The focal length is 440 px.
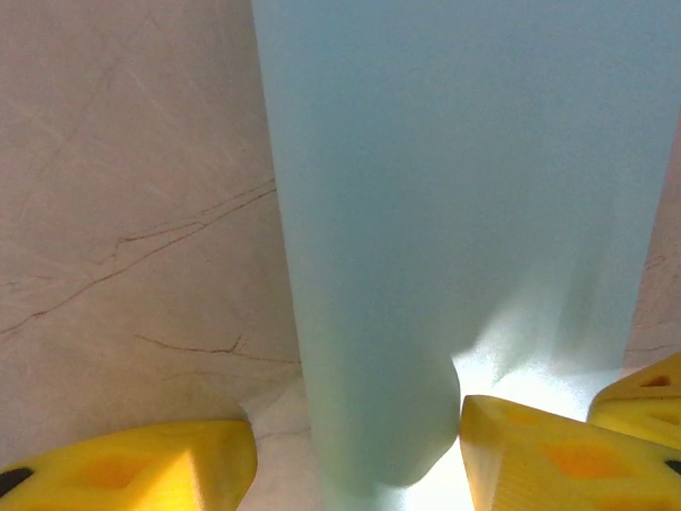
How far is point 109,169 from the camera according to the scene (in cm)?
6.2

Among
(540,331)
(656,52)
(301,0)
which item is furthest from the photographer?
(540,331)

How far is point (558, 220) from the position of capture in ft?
0.299

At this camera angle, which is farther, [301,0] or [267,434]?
[267,434]

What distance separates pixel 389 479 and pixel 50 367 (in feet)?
0.258

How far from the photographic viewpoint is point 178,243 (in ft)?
0.226

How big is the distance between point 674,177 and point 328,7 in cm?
8.6

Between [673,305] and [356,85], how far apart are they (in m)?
0.106

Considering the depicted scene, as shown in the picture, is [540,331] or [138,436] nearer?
[138,436]

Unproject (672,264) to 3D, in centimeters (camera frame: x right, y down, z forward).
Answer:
(8.3, 0.2, 10.9)

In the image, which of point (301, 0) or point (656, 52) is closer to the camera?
point (301, 0)

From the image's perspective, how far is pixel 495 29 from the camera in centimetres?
7.1

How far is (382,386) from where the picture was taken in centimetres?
9.4

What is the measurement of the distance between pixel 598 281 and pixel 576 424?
1.62 inches

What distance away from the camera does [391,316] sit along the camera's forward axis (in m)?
0.088

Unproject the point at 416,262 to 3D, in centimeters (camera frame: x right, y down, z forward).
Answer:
(1.5, 0.1, 8.4)

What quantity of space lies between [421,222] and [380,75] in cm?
2.7

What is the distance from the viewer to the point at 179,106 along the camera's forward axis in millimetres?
61

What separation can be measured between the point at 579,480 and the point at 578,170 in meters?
0.058

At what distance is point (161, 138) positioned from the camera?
62 mm

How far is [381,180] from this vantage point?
75 mm

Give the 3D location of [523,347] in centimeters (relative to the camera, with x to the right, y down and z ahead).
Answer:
(4.3, 2.2, 10.3)

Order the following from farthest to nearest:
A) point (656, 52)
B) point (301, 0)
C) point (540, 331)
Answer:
1. point (540, 331)
2. point (656, 52)
3. point (301, 0)
